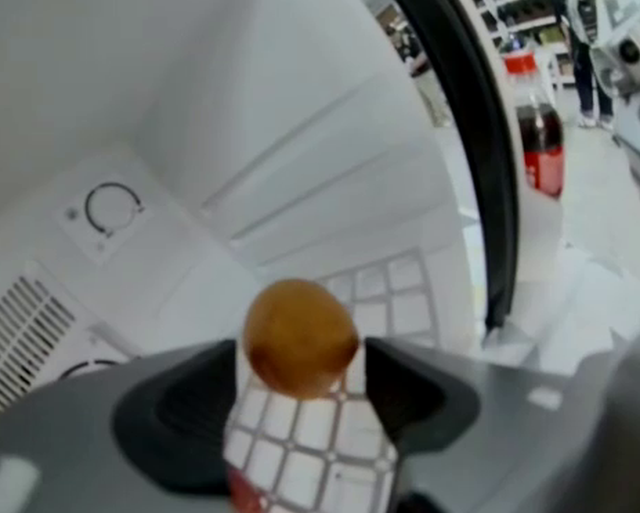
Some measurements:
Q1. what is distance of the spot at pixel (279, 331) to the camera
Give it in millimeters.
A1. 88 millimeters or so.

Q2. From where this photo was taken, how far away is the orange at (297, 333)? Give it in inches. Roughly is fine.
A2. Approximately 3 inches.

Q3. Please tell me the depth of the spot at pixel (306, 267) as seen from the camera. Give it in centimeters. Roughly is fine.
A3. It's roughly 20 centimeters from the lens.

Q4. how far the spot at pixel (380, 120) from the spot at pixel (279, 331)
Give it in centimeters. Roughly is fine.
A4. Somewhere around 12 centimeters.

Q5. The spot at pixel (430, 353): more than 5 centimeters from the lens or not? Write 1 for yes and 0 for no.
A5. 1

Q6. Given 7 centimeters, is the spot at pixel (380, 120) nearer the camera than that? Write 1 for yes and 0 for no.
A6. 0

